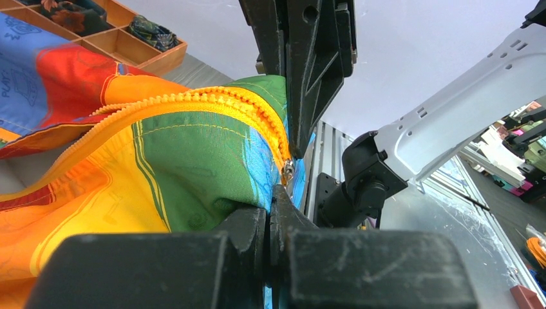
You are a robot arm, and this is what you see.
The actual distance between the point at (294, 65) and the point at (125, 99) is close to 14 centimeters.
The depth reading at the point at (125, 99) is 21 centimeters.
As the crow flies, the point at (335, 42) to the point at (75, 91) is 21 centimeters.
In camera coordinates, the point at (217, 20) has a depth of 60 centimeters.
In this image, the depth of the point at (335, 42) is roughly 19 centimeters.
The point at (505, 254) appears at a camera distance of 64 centimeters.
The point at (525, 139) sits 105 centimeters from the camera.
